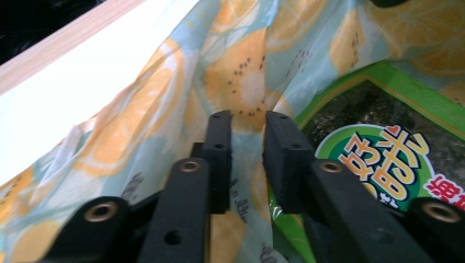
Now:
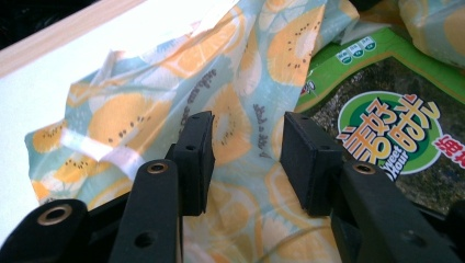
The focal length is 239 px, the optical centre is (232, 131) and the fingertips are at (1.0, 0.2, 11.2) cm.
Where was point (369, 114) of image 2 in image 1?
[348, 154]
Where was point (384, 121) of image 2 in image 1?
[366, 161]
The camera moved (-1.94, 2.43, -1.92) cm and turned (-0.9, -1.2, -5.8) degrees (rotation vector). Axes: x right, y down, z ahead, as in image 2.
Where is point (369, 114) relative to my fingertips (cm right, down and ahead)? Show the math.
Same point in image 1: (348, 154)
Lens distortion: small
Without the rotation = (348, 154) rotated by (0.9, 1.2, 5.8) degrees = (351, 162)
Parallax in y = 162 - 114 = 48 px
Pixels from centre = 162 - 131 = 31 px
Depth = (focal length × move down - pixels from centre × move ahead) / parallax = (239 × 2.43 - 31 × (-1.92)) / 48 = (580.77 - (-59.52)) / 48 = 640.29 / 48 = 13.3 cm
Right of the camera = (x - centre x) × depth / focal length = (369 - 232) × 13.3 / 239 = 7.6 cm
Down from the camera = (y - centre y) × depth / focal length = (114 - 131) × 13.3 / 239 = -0.9 cm
Offset = (right, down, depth) - fingertips = (7.6, -0.9, 13.3) - (1.0, 0.2, 11.2) = (6.6, -1.1, 2.1) cm
Would the fingertips close on that exact spot? no
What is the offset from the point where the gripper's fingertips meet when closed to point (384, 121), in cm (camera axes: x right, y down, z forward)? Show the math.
Same point in image 1: (366, 161)
Lens distortion: small
Without the rotation = (366, 161) rotated by (0.9, 1.2, 5.8) degrees = (369, 171)
Parallax in y = 171 - 121 = 50 px
Pixels from centre = 171 - 131 = 40 px
Depth = (focal length × move down - pixels from centre × move ahead) / parallax = (239 × 2.43 - 40 × (-1.92)) / 50 = (580.77 - (-76.8)) / 50 = 657.57 / 50 = 13.2 cm
Right of the camera = (x - centre x) × depth / focal length = (384 - 232) × 13.2 / 239 = 8.4 cm
Down from the camera = (y - centre y) × depth / focal length = (121 - 131) × 13.2 / 239 = -0.6 cm
Offset = (right, down, depth) - fingertips = (8.4, -0.6, 13.2) - (1.0, 0.2, 11.2) = (7.4, -0.8, 2.0) cm
Would the fingertips close on that exact spot? no
